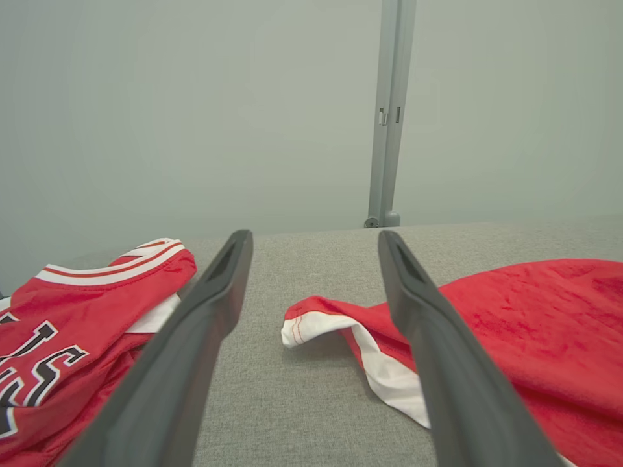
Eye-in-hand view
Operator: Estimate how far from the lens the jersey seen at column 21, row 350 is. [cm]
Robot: 20.7
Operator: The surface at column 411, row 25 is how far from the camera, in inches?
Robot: 24.5
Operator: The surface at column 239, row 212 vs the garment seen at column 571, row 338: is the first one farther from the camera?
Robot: yes
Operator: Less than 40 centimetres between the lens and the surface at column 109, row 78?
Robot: no
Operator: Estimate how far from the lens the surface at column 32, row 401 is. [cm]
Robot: 17.6
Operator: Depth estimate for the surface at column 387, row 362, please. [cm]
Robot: 24.1
